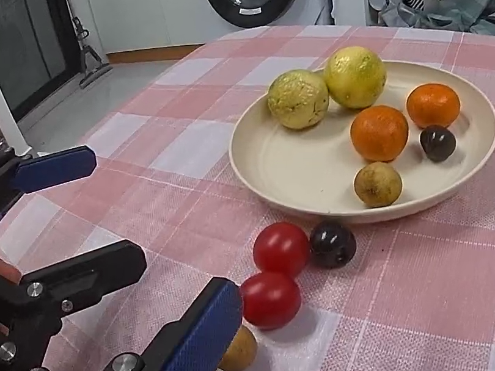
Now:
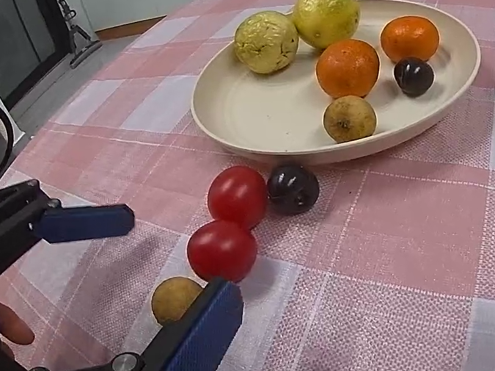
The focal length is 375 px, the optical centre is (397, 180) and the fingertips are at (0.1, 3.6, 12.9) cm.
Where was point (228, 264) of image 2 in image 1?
[275, 312]
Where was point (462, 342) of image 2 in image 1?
out of view
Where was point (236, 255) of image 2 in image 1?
[283, 304]
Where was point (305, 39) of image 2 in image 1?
[335, 99]
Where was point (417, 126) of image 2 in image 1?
[444, 194]
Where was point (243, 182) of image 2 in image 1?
[288, 238]
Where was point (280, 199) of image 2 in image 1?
[322, 254]
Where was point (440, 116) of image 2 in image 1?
[463, 184]
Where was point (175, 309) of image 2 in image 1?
[237, 359]
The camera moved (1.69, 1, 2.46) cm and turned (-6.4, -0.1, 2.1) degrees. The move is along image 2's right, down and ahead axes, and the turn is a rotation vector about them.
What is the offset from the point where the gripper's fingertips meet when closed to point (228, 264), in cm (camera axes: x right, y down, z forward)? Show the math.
Match in image 1: (275, 312)
Lens distortion: too large to triangulate
Estimated depth ≈ 14.1 cm
Right of the camera ≈ -7.0 cm
Down from the camera ≈ 3.5 cm
From the fingertips = (right, down, depth) - fingertips = (-7.0, 3.5, 14.1) - (0.1, 3.6, 12.9) = (-7.1, -0.1, 1.2) cm
Would closing now pinch that exact spot? no
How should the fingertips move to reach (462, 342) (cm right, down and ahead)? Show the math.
Match in image 1: out of view, so can't triangulate
Estimated depth ≈ 13.2 cm
Right of the camera ≈ 2.5 cm
Down from the camera ≈ 6.2 cm
From the fingertips = (right, down, depth) - fingertips = (2.5, 6.2, 13.2) - (0.1, 3.6, 12.9) = (2.4, 2.6, 0.3) cm
Would closing now pinch that exact spot? no
